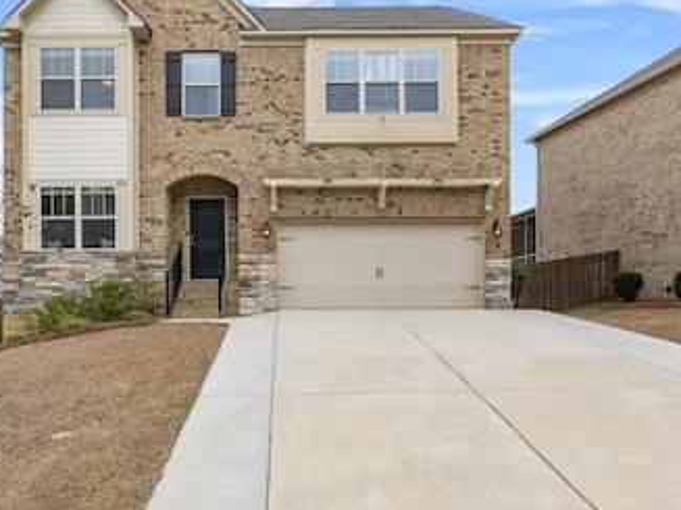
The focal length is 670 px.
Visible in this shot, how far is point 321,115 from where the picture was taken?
52.7 feet

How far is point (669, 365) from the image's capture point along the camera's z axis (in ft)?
29.5

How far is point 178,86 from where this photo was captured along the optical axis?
16.0 meters

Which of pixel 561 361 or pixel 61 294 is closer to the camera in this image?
pixel 561 361

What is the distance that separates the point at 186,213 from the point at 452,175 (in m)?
6.44

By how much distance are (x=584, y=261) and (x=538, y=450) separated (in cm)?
1577

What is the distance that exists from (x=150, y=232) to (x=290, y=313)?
12.5 ft

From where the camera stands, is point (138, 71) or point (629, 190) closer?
point (138, 71)

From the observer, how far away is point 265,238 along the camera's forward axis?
51.6ft

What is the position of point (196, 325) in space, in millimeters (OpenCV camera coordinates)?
(-2808, 1378, 12766)

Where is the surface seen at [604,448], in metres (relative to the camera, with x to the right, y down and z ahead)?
(2.27, 1.69, 5.87)

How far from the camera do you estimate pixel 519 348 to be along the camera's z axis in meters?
10.3

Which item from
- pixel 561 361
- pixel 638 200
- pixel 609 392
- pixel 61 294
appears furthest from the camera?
pixel 638 200

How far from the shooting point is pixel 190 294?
16.1 metres

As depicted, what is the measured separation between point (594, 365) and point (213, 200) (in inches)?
408

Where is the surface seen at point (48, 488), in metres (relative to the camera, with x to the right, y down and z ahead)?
(-2.36, 1.88, 5.10)

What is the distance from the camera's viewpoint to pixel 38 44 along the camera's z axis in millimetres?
15199

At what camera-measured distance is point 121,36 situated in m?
15.4

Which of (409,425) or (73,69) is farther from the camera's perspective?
(73,69)

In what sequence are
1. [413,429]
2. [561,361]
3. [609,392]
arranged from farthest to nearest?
[561,361], [609,392], [413,429]

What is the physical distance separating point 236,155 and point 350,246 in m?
3.43

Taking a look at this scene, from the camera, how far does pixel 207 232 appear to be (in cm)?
1666

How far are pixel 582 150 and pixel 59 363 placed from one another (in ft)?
64.9
